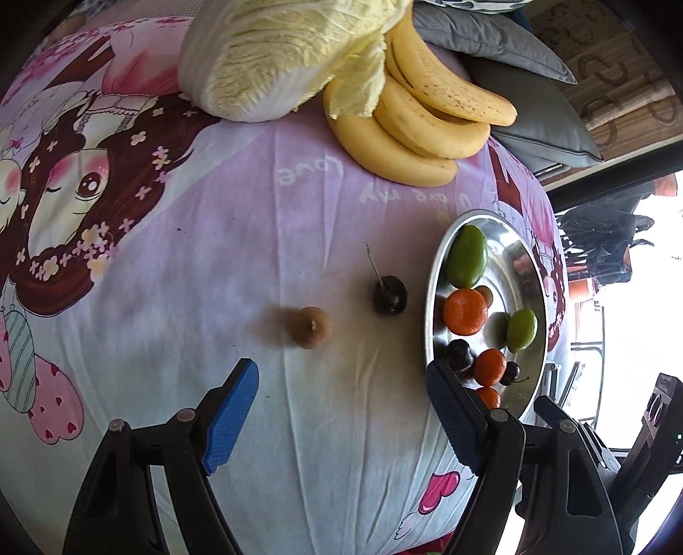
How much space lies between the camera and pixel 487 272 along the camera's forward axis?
26.2 cm

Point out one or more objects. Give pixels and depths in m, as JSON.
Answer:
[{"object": "stemmed cherry", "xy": [388, 294], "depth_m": 0.179}, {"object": "loose longan", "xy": [310, 326], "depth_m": 0.151}, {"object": "bowl", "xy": [507, 265], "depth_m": 0.273}]

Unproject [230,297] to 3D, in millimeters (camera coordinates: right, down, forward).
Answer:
(-66, 3, 148)

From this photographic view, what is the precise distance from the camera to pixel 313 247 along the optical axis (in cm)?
17.5

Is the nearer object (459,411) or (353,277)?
(459,411)

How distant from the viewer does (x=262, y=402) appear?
0.147 metres

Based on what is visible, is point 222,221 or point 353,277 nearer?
point 222,221

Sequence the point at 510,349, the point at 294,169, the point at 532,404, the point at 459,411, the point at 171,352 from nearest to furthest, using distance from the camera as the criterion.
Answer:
the point at 459,411, the point at 171,352, the point at 294,169, the point at 510,349, the point at 532,404

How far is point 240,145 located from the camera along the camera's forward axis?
15.9cm

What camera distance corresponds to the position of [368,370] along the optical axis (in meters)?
0.181

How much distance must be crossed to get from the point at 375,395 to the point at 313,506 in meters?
0.100

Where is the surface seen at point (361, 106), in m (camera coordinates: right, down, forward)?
(0.012, -0.105, 0.120)

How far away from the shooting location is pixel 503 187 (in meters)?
0.317

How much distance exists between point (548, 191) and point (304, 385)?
3.553 ft

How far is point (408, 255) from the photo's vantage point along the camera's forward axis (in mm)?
211

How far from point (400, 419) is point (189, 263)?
0.613ft

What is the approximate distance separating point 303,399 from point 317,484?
6.8cm

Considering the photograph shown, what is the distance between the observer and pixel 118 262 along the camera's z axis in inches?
4.65
